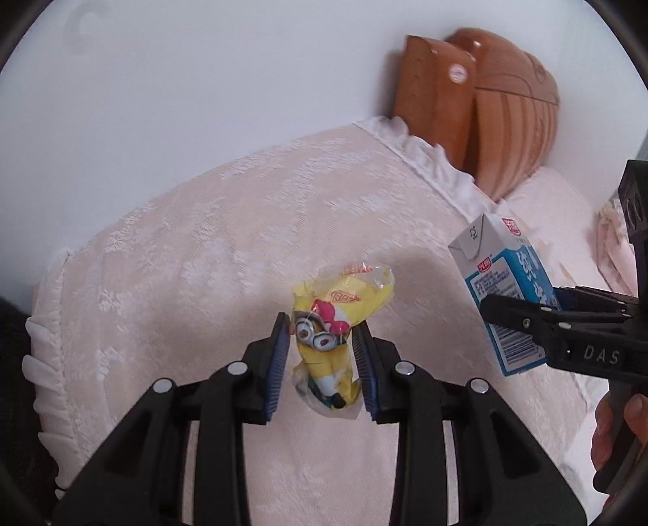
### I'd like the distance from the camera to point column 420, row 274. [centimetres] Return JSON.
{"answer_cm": 22.7}

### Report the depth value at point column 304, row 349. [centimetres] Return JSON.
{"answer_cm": 9.3}

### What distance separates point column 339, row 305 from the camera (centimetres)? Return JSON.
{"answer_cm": 10.0}

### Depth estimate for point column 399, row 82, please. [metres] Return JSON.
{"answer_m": 0.336}

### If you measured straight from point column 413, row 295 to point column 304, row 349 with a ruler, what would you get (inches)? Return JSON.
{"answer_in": 6.0}

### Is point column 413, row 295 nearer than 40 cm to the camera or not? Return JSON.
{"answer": true}

